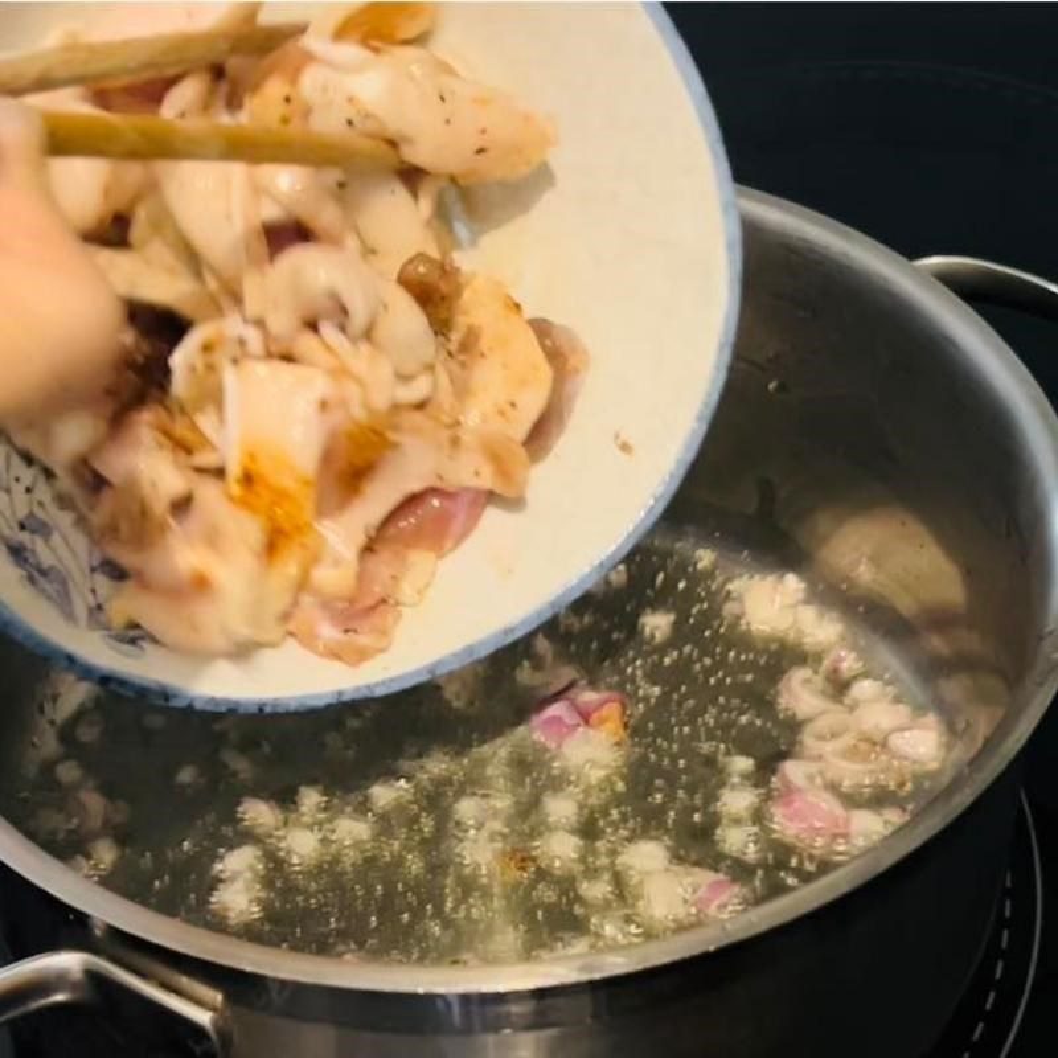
Prompt: Work out how far the wooden chopstick located at x=208, y=140 is from the camera's viewpoint. Roughly is fine.
Response: Measured from the camera, the wooden chopstick located at x=208, y=140 is 64 cm away.

Prompt: Quick one: depth of the spot at pixel x=357, y=110? Roughly is fine.
Response: From the lens, the spot at pixel x=357, y=110 is about 69 cm away.

Prompt: From the camera's point of view, is the spot at pixel x=242, y=872 or the spot at pixel x=146, y=97 farther away?
Response: As for the spot at pixel x=146, y=97 and the spot at pixel x=242, y=872, the farther away is the spot at pixel x=242, y=872.

Prompt: So how far away from us is the spot at pixel x=189, y=279 in this picture? Roughly is fine.
Response: From where the picture was taken, the spot at pixel x=189, y=279 is about 70 cm away.

